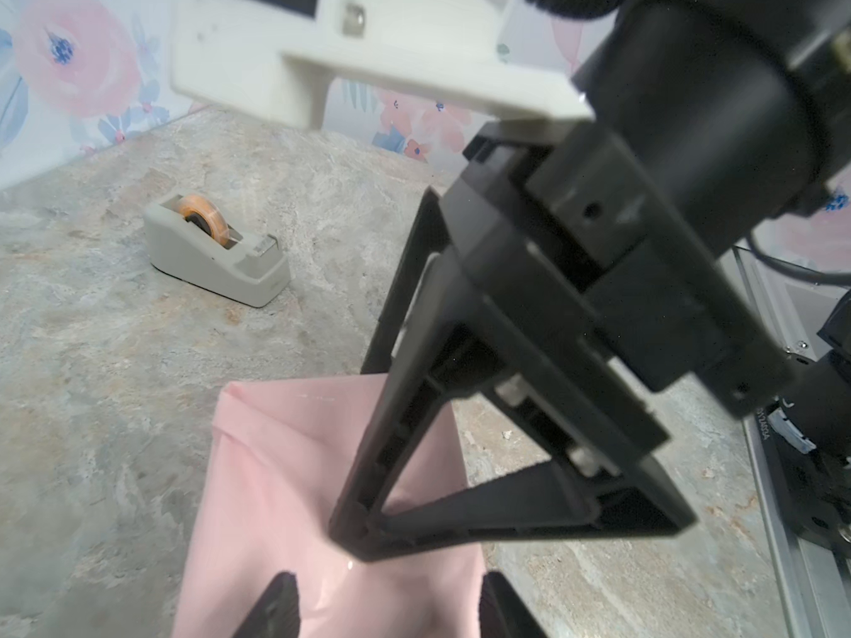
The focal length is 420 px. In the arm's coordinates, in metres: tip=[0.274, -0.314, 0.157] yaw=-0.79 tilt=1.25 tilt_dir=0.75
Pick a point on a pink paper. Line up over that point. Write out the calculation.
Pink paper: pixel (295, 472)
Spot straight below the gripper: (381, 621)
Gap right in the picture ≈ -0.026 m
Gap up in the picture ≈ 0.035 m
Picture right, in the arm's axes = (cos(yaw), sin(yaw)) = (cos(-0.79), sin(-0.79)) = (0.704, -0.710)
Picture up, in the arm's axes = (-sin(yaw), cos(yaw)) = (0.710, 0.704)
Move = gap right × picture right + gap up × picture up = -0.026 × (0.704, -0.710) + 0.035 × (0.710, 0.704) = (0.007, 0.043) m
Goal = tip + move = (0.274, -0.314) + (0.007, 0.043) = (0.281, -0.271) m
Distance to move = √(0.007² + 0.043²) = 0.044 m
Lined up before moving (within 0.02 m)? 0.044 ≥ 0.02, so no
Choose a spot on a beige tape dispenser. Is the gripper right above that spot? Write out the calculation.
Beige tape dispenser: pixel (216, 250)
Spot straight below the gripper: (381, 621)
Gap right in the picture ≈ -0.131 m
Gap up in the picture ≈ 0.272 m
Picture right, in the arm's axes = (cos(yaw), sin(yaw)) = (cos(-0.79), sin(-0.79)) = (0.704, -0.710)
Picture up, in the arm's axes = (-sin(yaw), cos(yaw)) = (0.710, 0.704)
Move = gap right × picture right + gap up × picture up = -0.131 × (0.704, -0.710) + 0.272 × (0.710, 0.704) = (0.101, 0.284) m
Goal = tip + move = (0.274, -0.314) + (0.101, 0.284) = (0.375, -0.030) m
Distance to move = √(0.101² + 0.284²) = 0.301 m
Lined up (within 0.02 m)? 0.301 ≥ 0.02, so no
